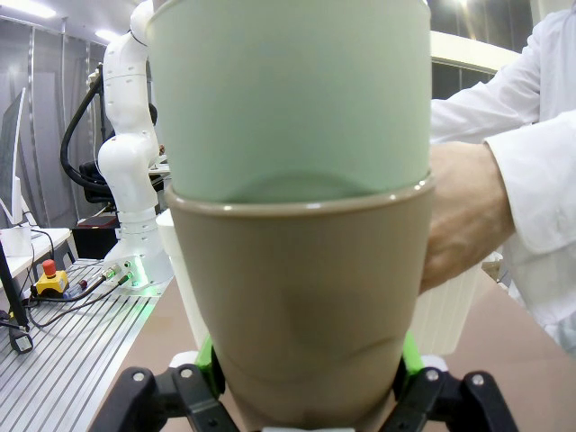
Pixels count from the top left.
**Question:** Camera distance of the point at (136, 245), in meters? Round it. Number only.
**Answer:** 0.77

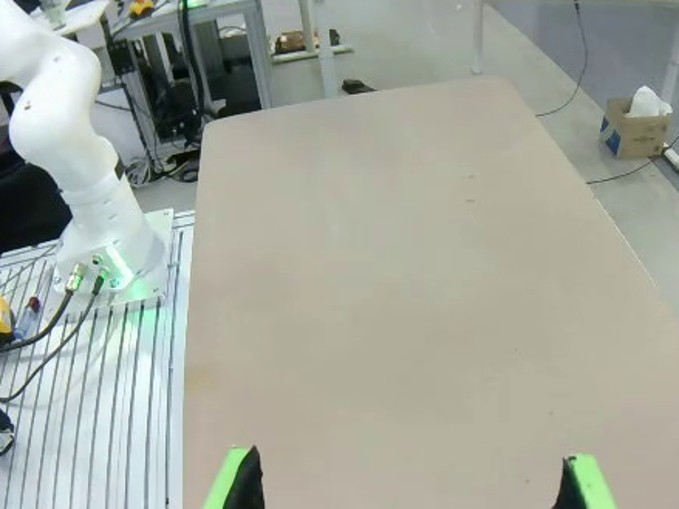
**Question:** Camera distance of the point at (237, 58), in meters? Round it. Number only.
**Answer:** 2.97

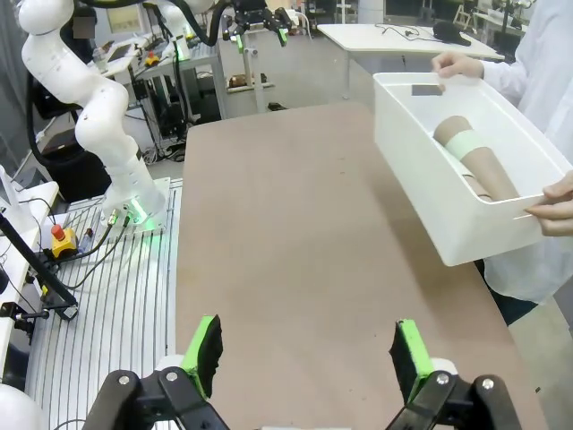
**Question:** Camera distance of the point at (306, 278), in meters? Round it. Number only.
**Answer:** 0.60

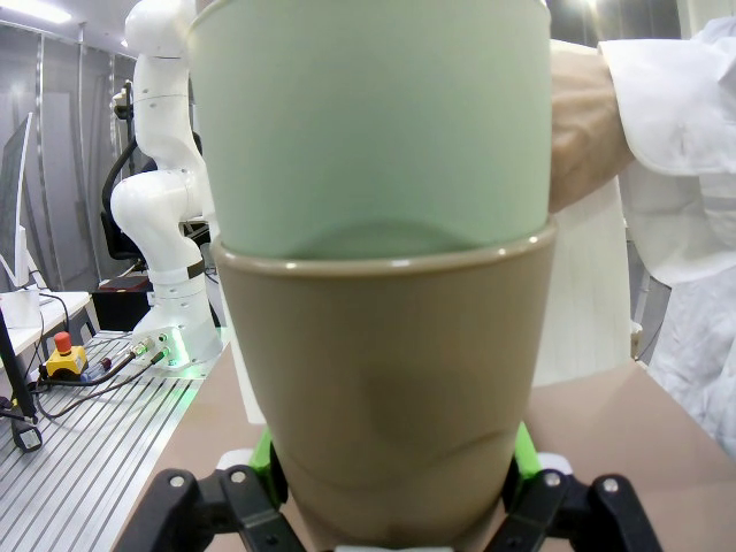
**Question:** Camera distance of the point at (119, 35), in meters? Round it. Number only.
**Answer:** 3.38

